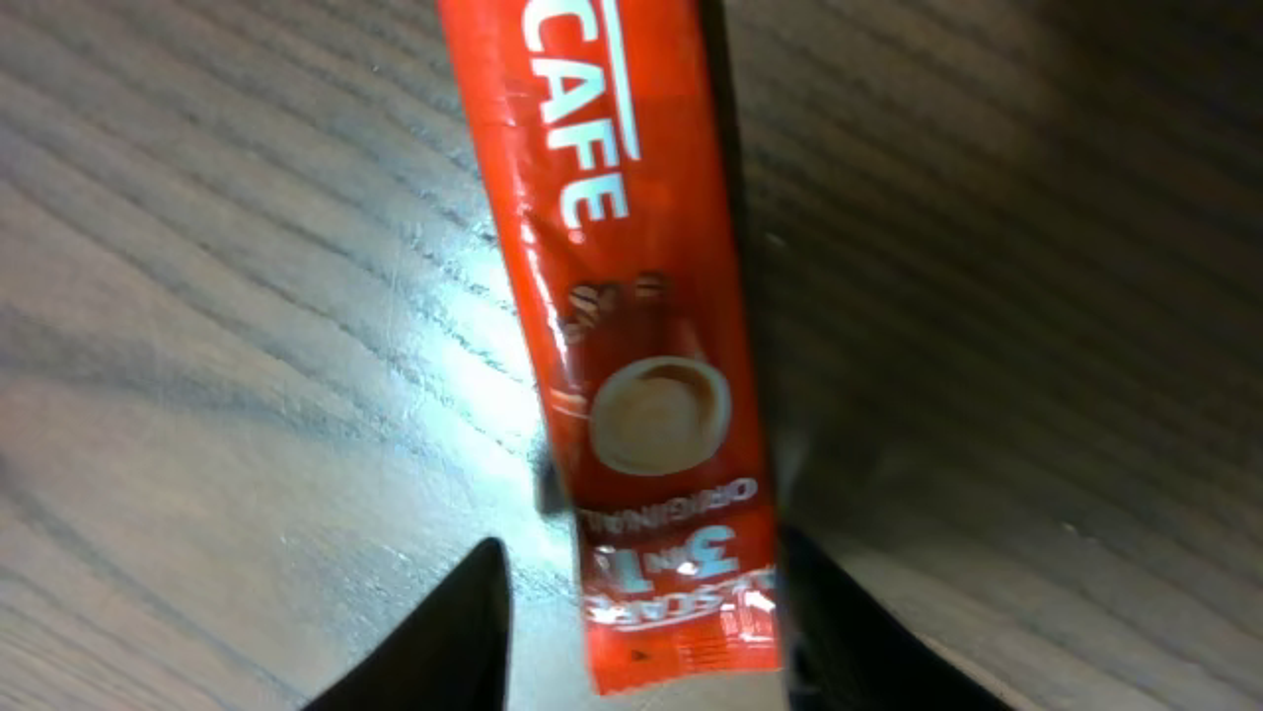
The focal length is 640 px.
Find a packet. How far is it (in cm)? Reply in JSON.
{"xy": [581, 70], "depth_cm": 6.8}
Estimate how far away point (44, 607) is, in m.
0.140
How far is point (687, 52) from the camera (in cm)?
6.9
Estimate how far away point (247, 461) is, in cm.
11.3
